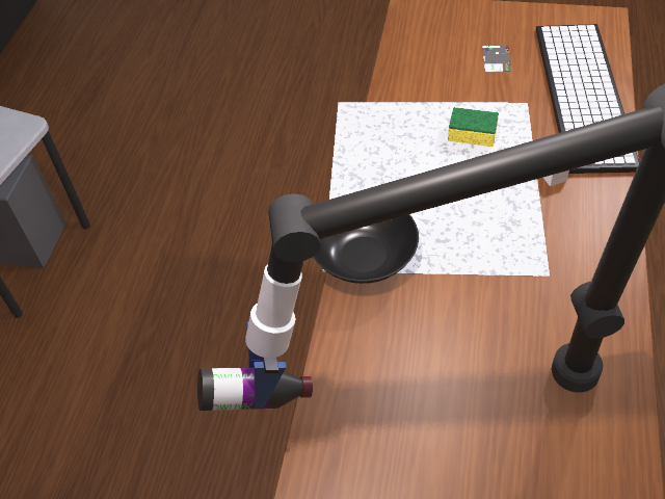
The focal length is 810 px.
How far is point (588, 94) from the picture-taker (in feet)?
5.226

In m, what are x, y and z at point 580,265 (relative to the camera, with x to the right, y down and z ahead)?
(0.416, 0.027, 1.352)

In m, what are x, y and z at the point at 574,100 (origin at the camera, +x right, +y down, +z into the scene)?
(0.475, -0.293, 1.584)

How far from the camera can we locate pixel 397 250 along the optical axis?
4.529ft

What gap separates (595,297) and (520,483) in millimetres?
285

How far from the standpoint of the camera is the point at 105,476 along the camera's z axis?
7.015ft

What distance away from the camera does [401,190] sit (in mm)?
882

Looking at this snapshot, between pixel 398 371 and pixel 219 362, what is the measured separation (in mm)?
1185

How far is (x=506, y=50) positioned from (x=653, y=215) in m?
0.889

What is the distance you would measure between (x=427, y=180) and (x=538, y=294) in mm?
523

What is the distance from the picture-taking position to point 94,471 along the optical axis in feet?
7.051

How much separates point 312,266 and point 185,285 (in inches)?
15.79

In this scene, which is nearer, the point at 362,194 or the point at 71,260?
the point at 362,194

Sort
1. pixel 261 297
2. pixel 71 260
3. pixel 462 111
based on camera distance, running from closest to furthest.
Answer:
pixel 261 297
pixel 462 111
pixel 71 260

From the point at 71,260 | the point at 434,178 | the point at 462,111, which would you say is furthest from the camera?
the point at 71,260

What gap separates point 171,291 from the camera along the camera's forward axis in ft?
8.239

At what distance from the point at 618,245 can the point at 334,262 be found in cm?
53.1

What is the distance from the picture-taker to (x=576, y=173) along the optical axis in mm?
1480

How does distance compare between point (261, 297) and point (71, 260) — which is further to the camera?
point (71, 260)

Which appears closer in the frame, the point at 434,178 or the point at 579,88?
the point at 434,178

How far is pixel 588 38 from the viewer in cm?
170.1

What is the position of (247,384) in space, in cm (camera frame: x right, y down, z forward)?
(-11.5, 18.2, 109.2)

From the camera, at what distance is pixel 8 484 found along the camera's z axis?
2139 millimetres
